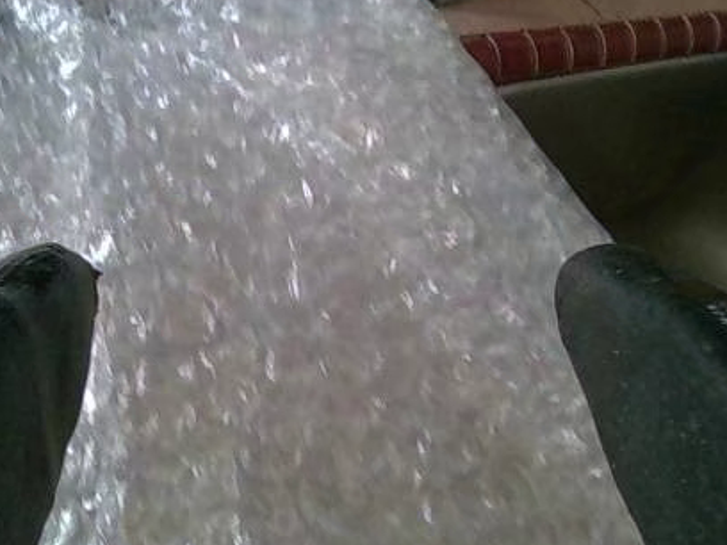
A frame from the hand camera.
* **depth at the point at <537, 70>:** 28.9 centimetres.
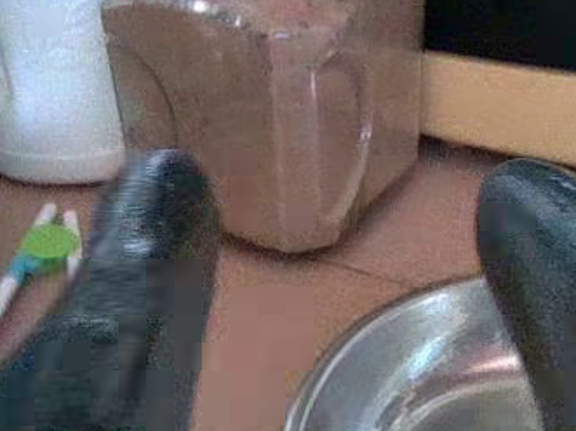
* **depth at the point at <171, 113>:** 29.0 centimetres.
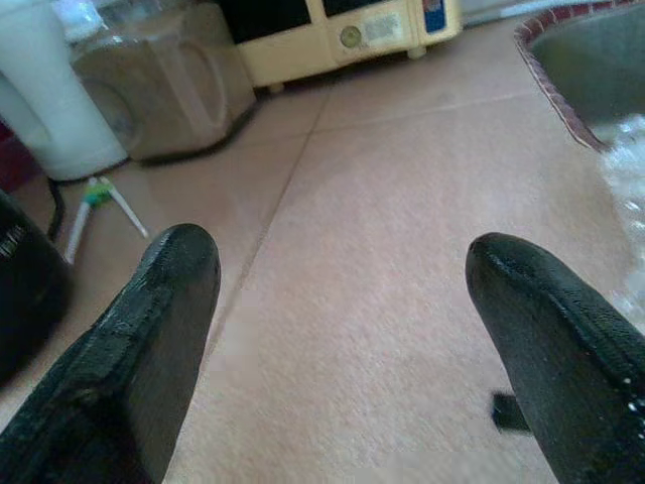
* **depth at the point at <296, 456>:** 14.4 centimetres.
